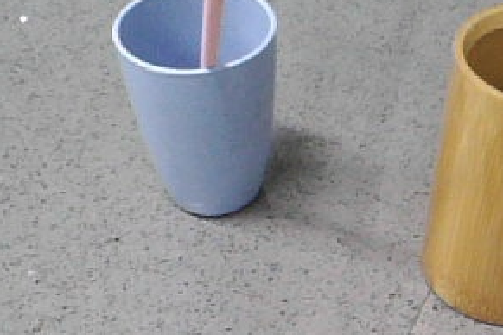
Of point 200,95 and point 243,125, point 200,95 is higher.
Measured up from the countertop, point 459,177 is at 80 mm.
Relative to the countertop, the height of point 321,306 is 0 mm.
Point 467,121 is 111 mm above the countertop.
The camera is 330 mm above the countertop.
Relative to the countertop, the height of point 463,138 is 101 mm.
